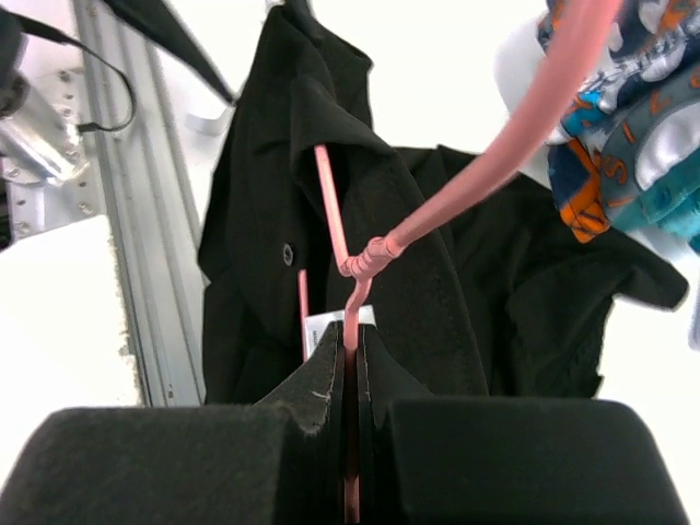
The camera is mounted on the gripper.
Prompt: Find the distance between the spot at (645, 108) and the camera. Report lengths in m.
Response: Measured from the camera, the spot at (645, 108) is 0.235 meters away.

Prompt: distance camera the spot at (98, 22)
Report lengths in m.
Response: The spot at (98, 22) is at a depth of 0.536 meters.

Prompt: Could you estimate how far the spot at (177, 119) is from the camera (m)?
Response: The z-distance from the camera to the spot at (177, 119) is 0.473 meters.

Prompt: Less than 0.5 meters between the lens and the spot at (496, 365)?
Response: yes

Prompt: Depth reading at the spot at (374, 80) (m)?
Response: The spot at (374, 80) appears at a camera distance of 0.488 meters.

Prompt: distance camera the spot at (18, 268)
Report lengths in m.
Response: The z-distance from the camera to the spot at (18, 268) is 0.404 meters.

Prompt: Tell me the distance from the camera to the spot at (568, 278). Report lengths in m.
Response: The camera sees the spot at (568, 278) at a depth of 0.363 meters.

